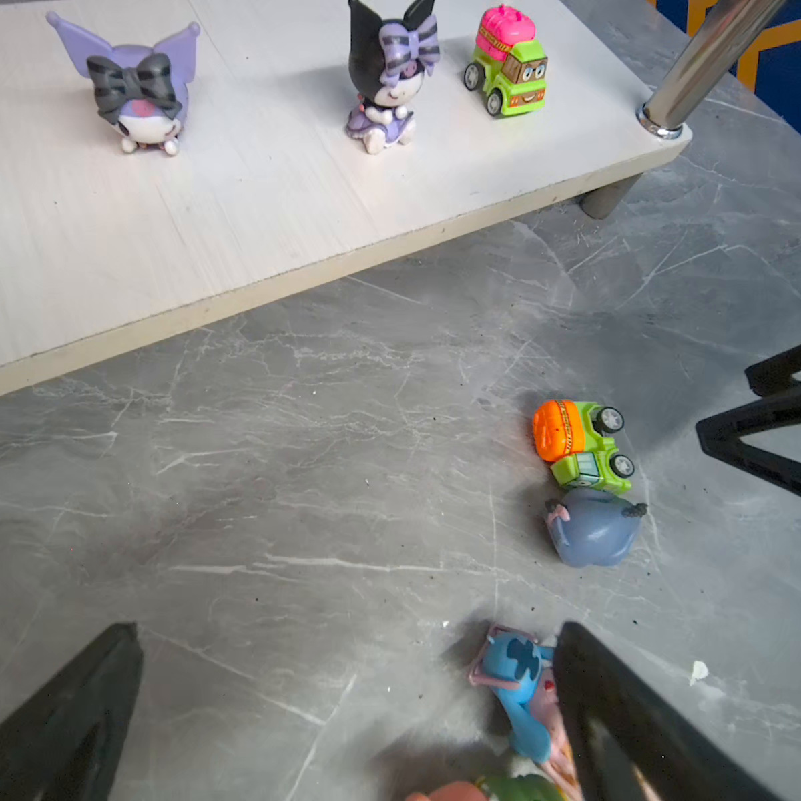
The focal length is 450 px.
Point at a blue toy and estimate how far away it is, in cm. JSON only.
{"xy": [597, 521], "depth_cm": 20.2}
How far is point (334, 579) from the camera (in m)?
0.206
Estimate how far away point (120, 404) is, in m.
0.222
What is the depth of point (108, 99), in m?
0.171
